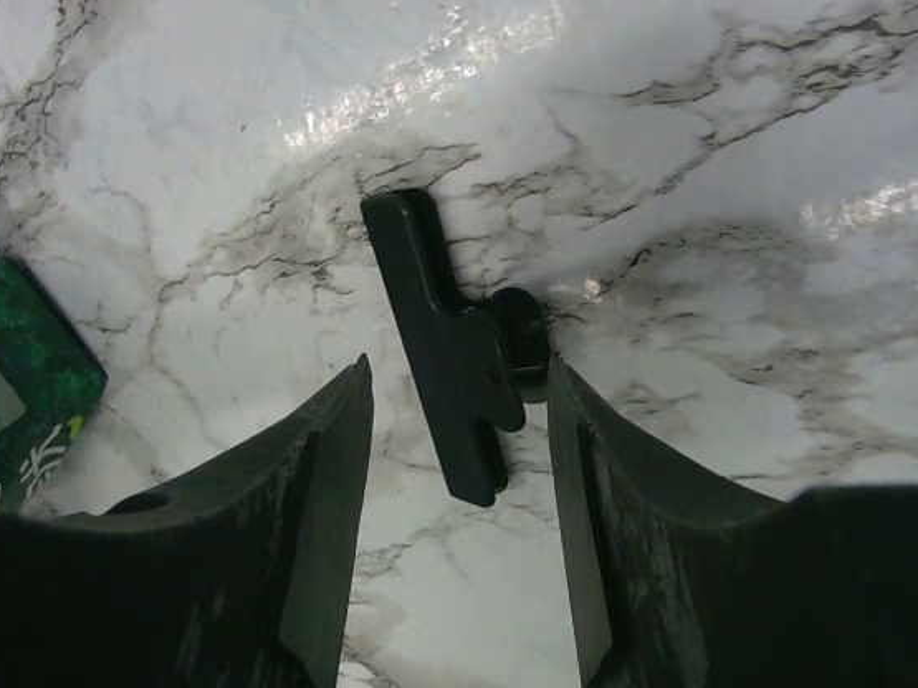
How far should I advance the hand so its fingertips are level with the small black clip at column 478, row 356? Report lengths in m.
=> 0.019
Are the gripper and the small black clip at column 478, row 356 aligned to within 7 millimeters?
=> no
